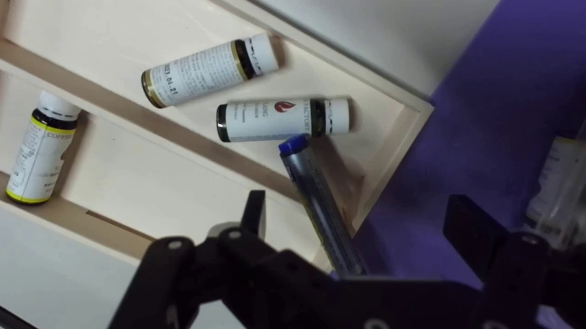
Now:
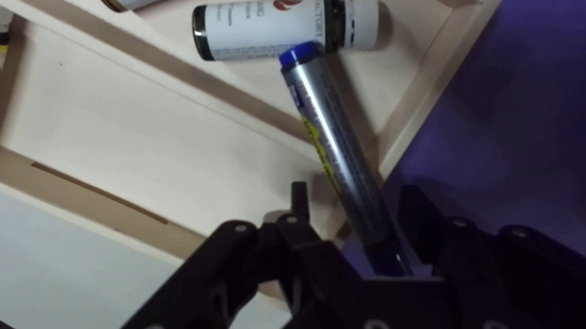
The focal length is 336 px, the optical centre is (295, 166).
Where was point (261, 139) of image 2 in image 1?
hidden
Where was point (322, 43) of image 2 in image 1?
[309, 133]
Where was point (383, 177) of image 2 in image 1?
[355, 229]
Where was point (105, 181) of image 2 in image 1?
[142, 225]
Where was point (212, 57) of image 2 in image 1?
[229, 140]
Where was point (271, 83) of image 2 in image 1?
[273, 155]
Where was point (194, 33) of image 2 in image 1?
[217, 124]
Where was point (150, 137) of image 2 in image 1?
[179, 192]
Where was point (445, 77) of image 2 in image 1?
[397, 159]
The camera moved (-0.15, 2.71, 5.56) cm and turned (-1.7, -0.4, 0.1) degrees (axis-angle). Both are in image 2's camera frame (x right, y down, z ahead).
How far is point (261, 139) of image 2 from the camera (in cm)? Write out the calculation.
Same point in image 1: hidden, so can't triangulate
Depth by eye ≈ 17.9 cm
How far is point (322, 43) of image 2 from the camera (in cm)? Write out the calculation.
Same point in image 1: (309, 133)
Lens distortion: small
With the camera's turn undone = (309, 133) rotated by (1.7, 0.4, -0.1) degrees = (311, 123)
Disparity in y = 123 − 43 = 80 px
Pixels from centre = 123 − 166 = -43 px
Depth = (focal length × move down − pixels from centre × move ahead) ÷ disparity = (336 × 2.71 − (-43) × 5.56) ÷ 80 = (910.56 − (-239.08)) ÷ 80 = 1149.64 ÷ 80 = 14.4 cm
